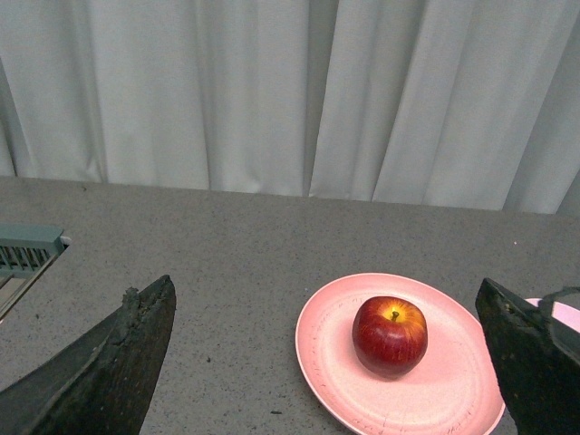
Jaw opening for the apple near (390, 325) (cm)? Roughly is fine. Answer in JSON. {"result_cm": 7}
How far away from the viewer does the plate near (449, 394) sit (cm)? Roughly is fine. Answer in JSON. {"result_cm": 38}
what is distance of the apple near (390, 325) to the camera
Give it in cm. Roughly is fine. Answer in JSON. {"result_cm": 36}
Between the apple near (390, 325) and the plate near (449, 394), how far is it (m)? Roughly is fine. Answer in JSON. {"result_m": 0.10}
